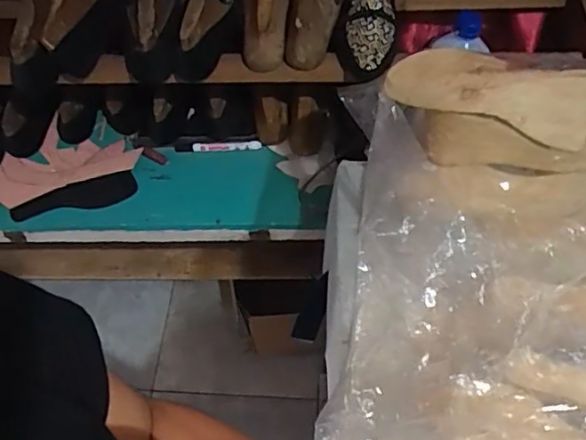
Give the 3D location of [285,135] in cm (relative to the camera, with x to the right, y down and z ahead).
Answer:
(-1.2, -14.3, 96.9)

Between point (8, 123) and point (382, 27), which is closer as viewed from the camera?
point (382, 27)

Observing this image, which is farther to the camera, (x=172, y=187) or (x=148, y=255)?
(x=148, y=255)

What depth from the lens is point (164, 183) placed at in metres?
0.961

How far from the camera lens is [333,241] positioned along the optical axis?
2.461 feet

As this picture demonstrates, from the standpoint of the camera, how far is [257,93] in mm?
954

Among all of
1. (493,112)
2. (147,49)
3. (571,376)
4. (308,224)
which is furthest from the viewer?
(308,224)

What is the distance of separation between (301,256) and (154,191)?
0.459m

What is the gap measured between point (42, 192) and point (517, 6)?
33.08 inches

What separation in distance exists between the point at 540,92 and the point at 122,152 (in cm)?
69.0

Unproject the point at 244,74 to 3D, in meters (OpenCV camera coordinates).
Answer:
(-0.069, -0.208, 0.814)

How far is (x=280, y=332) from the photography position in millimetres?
1321

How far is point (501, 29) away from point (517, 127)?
476 mm

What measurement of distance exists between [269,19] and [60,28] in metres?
0.285

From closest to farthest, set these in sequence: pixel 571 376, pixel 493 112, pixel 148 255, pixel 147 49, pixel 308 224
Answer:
pixel 571 376, pixel 493 112, pixel 147 49, pixel 308 224, pixel 148 255

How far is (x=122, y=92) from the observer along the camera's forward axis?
37.43 inches

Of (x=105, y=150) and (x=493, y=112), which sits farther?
(x=105, y=150)

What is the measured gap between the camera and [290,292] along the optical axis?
4.274 feet

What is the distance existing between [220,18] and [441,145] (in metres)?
0.409

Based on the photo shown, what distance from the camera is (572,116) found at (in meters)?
0.577

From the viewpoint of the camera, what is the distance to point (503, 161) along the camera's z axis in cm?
62.4

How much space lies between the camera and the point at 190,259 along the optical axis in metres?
1.344

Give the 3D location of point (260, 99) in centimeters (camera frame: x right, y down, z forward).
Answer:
(-5.4, -20.2, 95.3)
